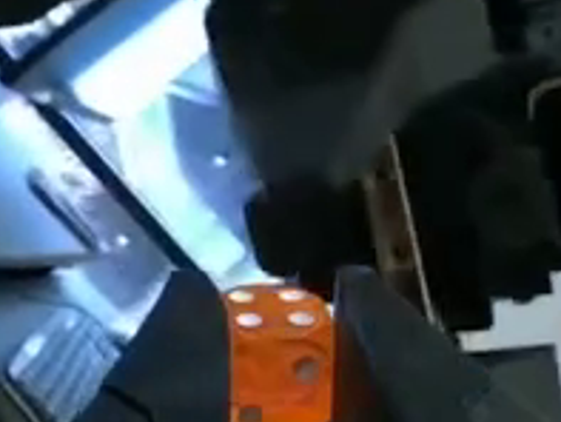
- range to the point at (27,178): 137.6 cm
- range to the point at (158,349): 8.4 cm
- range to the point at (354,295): 9.8 cm
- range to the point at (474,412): 7.5 cm
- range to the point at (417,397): 7.7 cm
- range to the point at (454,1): 21.3 cm
